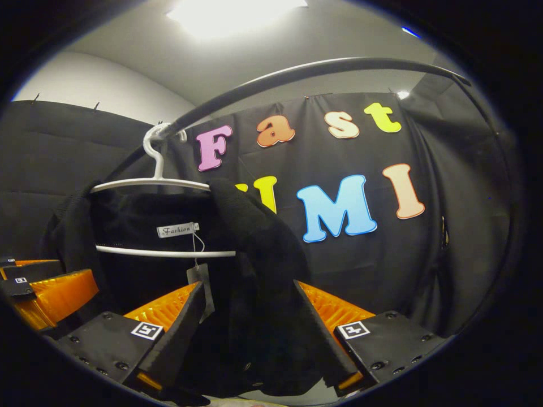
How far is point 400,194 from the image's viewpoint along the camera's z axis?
2.222ft

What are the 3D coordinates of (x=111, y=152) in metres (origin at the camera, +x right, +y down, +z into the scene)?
(-1.011, -0.389, 0.767)

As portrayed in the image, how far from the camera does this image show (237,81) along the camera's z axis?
6.204ft

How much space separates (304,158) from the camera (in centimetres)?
88.6

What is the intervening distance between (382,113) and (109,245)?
50.35 inches

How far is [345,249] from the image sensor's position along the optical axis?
2.392 feet

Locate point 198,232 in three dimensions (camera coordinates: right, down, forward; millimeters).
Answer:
(-95, 43, 220)

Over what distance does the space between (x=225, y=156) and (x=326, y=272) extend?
0.902 m

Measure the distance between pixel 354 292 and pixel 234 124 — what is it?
129.0 cm

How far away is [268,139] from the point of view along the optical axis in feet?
3.199

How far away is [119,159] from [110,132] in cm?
25.0

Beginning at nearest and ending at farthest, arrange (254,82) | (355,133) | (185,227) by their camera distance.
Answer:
1. (254,82)
2. (185,227)
3. (355,133)

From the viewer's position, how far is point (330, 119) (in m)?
0.893

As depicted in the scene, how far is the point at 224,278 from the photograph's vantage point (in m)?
0.225

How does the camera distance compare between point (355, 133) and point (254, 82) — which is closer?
point (254, 82)

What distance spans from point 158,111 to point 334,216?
2.502 meters

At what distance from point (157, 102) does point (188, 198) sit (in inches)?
102.38

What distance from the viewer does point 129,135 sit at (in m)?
0.912

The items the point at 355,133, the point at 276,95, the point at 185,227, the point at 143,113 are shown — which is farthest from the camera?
the point at 276,95

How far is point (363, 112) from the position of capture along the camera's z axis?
2.740ft

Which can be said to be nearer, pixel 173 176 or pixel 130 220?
pixel 130 220

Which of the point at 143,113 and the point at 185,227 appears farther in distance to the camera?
the point at 143,113

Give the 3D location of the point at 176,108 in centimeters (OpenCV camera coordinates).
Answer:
(-134.3, -163.6, 204.8)
